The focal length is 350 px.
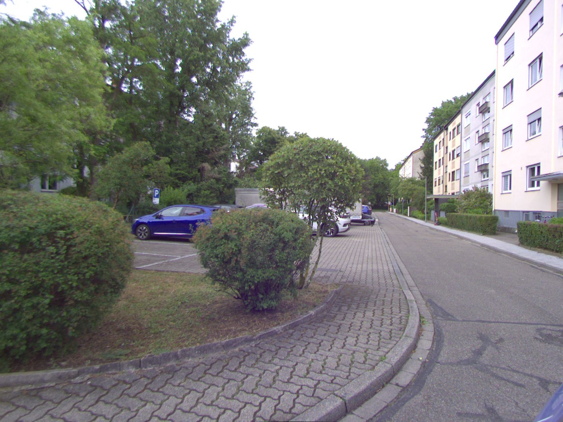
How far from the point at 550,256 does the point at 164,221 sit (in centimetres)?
1307

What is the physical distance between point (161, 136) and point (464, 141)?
33.3m

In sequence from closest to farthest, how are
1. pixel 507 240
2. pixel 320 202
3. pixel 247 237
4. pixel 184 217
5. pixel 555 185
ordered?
pixel 247 237
pixel 320 202
pixel 184 217
pixel 507 240
pixel 555 185

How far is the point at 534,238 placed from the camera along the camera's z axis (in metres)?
11.9

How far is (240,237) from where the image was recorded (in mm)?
3971

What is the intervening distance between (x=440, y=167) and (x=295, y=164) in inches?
2125

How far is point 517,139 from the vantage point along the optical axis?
2056 centimetres

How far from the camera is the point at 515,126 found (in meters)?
20.8

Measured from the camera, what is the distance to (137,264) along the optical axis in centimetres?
817

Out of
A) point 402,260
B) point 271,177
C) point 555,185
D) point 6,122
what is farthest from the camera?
point 555,185

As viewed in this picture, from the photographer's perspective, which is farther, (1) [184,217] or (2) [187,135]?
(2) [187,135]

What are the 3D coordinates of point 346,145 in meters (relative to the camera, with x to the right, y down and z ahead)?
(1.09, -1.06, 5.80)

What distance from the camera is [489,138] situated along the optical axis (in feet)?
104

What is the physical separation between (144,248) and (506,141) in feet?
75.3

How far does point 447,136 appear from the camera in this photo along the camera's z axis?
1962 inches

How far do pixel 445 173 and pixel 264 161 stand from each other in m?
50.5

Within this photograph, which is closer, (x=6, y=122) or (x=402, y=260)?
(x=6, y=122)

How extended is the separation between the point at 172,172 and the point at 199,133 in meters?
3.02

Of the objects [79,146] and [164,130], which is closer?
[79,146]

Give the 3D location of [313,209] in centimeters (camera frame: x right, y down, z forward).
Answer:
(62, -4, 667)

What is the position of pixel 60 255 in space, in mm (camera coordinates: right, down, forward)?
(-1782, 342, 2908)

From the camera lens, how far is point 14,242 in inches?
110

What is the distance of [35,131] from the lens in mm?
7164
